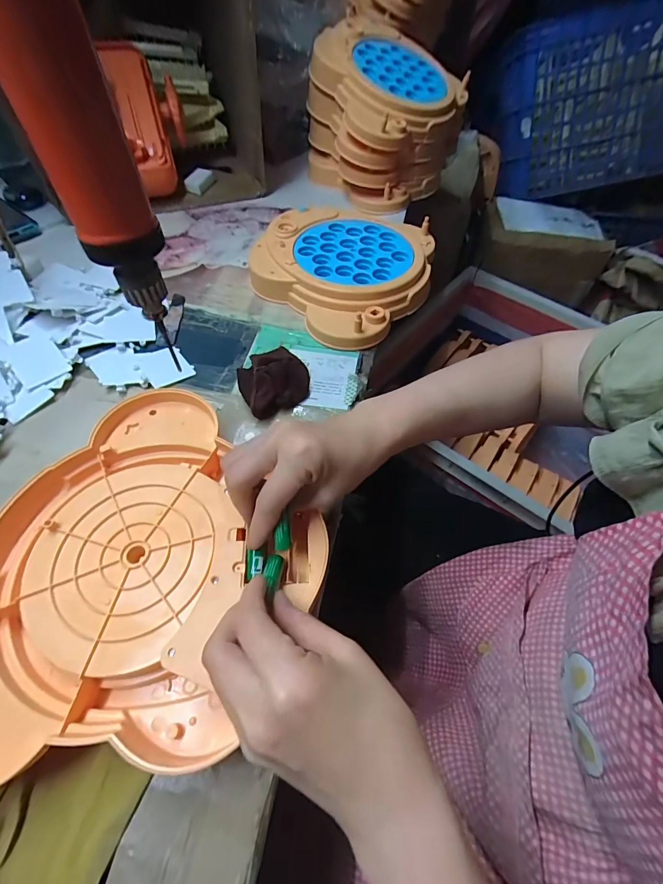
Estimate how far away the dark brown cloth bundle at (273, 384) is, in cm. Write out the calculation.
Opposite edges: (241, 396), (307, 368)
True span ≈ 8.0 cm
Span in the image = √((307 - 241)² + (396 - 368)²) = 72 px
Focal length ≈ 380 px
Depth = focal length · true span / span in the image = 380 · 8.0 / 72 = 42.2 cm
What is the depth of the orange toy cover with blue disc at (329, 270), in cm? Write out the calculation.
Opposite edges: (250, 278), (430, 278)
True span ≈ 25.6 cm
Span in the image = 430 - 250 = 180 px
Depth = focal length · true span / span in the image = 380 · 25.6 / 180 = 54.0 cm
